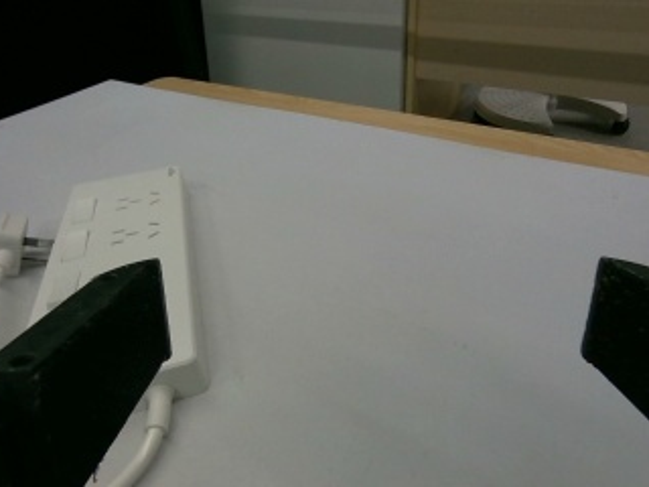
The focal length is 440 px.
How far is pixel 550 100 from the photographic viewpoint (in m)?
1.764

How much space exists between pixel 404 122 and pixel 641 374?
46.6 cm

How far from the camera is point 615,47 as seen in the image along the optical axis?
1.134 metres

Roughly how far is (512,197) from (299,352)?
21.2cm

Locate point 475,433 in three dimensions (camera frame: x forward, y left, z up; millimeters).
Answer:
(192, -67, -83)

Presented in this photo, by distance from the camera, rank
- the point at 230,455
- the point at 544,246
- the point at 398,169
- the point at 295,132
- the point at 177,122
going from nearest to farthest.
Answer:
the point at 230,455 < the point at 544,246 < the point at 398,169 < the point at 295,132 < the point at 177,122

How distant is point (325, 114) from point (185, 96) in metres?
0.191

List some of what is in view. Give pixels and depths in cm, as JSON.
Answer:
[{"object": "strip", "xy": [122, 244], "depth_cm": 28.5}]

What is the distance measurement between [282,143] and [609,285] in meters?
0.390

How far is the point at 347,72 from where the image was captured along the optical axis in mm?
1513

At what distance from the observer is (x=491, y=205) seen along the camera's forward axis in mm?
333

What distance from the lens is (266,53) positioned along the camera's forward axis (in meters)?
1.605

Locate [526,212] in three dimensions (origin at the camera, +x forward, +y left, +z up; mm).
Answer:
(324, -150, 23)

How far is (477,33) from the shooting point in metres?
1.285

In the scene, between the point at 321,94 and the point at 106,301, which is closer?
the point at 106,301

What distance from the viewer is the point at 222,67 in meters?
1.722

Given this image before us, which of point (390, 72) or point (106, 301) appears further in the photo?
point (390, 72)

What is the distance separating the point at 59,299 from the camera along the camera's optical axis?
246 millimetres
